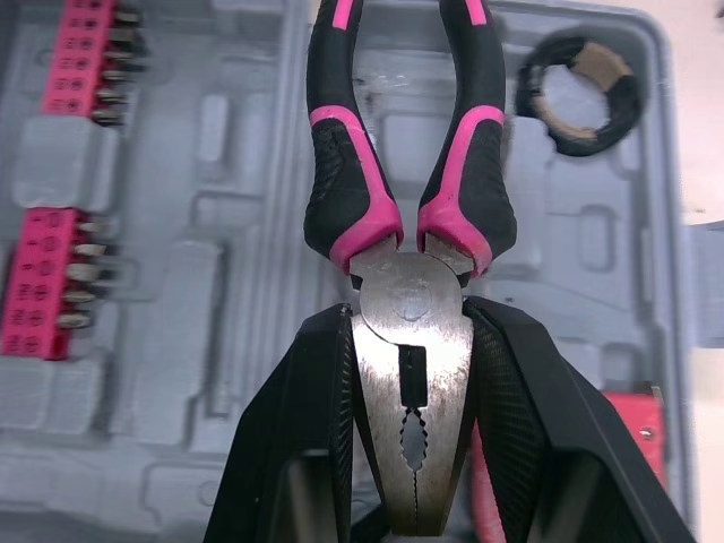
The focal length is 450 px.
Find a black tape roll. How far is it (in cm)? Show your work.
Pixel: (589, 59)
Opposite edges: (533, 52), (623, 135)
Span in pixels = √((623 - 533)² + (135 - 52)²) = 122 px
Actual span ≈ 4.4 cm
Depth = focal length × actual span / span in pixels = 450 × 4.4 / 122 = 16.2 cm
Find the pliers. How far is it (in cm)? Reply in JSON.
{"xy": [411, 327], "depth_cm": 8.3}
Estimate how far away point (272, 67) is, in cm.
16.0
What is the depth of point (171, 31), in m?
0.165
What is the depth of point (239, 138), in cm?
15.6
